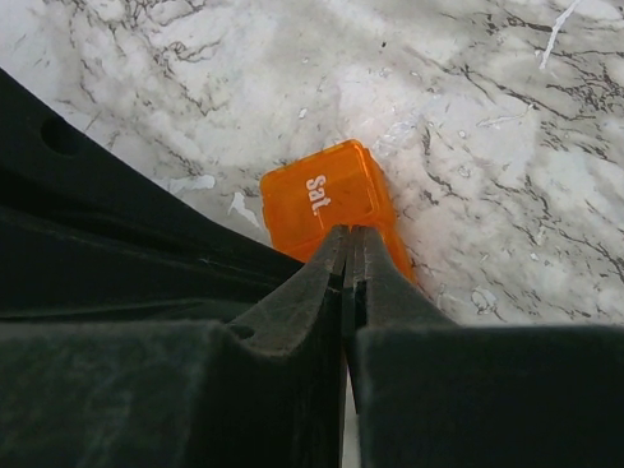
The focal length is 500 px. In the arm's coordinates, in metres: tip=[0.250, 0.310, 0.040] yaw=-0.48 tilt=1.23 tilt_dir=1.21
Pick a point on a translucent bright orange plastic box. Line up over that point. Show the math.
Translucent bright orange plastic box: pixel (334, 186)
Spot straight below the gripper: (379, 250)
Gap right in the image: about -0.007 m
Gap up in the image: about 0.018 m
Image right, in the arm's axes = (cos(yaw), sin(yaw)) = (cos(-0.48), sin(-0.48)) = (0.887, -0.462)
Image up, in the arm's axes = (-sin(yaw), cos(yaw)) = (0.462, 0.887)
Move = gap right * image right + gap up * image up = -0.007 * (0.887, -0.462) + 0.018 * (0.462, 0.887) = (0.002, 0.019) m
Target = tip + move = (0.250, 0.310) + (0.002, 0.019) = (0.252, 0.329) m
Distance to move = sqrt(0.002^2 + 0.019^2) = 0.019 m
Lined up before moving (within 0.02 m)? 0.019 < 0.02, so yes
